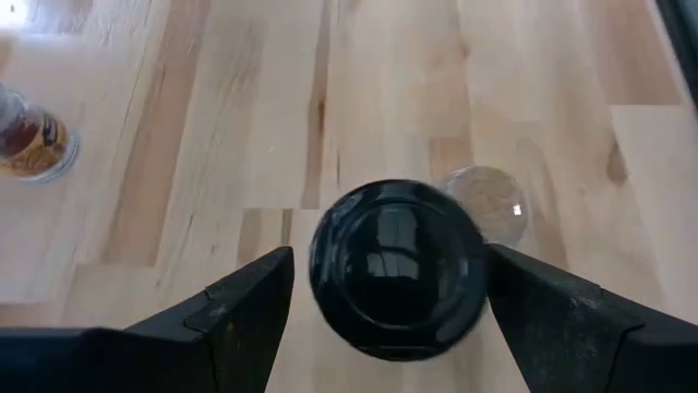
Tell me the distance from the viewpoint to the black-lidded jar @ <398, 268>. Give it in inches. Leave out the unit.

3.4

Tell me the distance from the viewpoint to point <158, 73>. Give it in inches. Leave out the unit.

9.2

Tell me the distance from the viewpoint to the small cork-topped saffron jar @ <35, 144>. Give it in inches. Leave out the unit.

7.4

